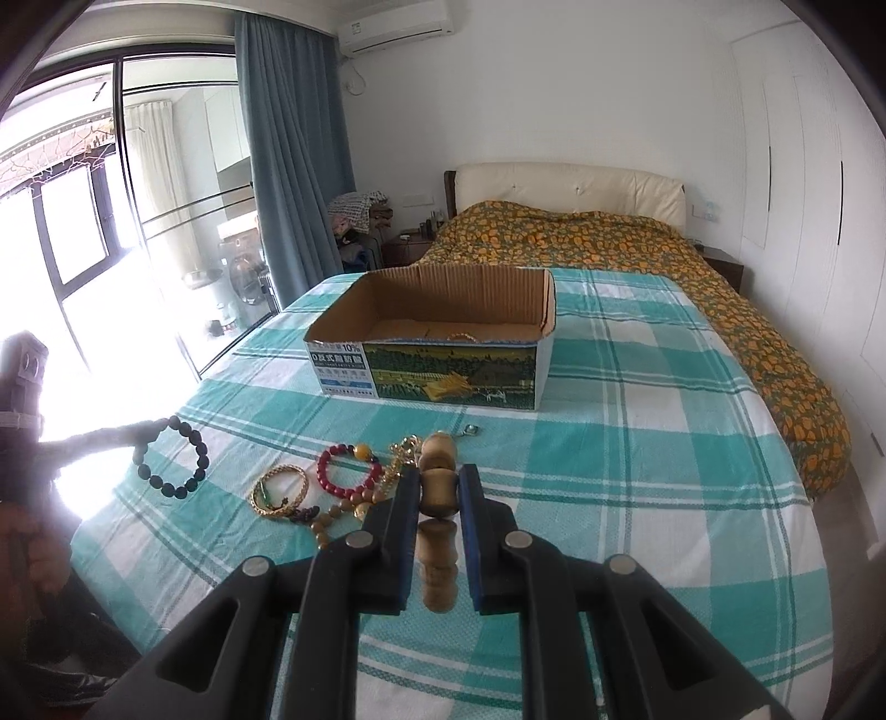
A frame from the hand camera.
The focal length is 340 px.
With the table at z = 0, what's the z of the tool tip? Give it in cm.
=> 14.0
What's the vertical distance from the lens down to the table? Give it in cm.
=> 24.6
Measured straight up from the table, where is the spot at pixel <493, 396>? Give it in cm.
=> 1.6
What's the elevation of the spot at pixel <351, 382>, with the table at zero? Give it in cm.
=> 2.0
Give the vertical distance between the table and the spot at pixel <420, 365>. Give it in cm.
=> 5.1
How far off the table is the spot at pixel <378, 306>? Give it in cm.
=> 3.0
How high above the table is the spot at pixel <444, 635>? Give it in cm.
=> 0.0
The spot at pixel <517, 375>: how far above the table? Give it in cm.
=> 4.5
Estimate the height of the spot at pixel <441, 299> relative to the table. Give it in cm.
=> 4.0
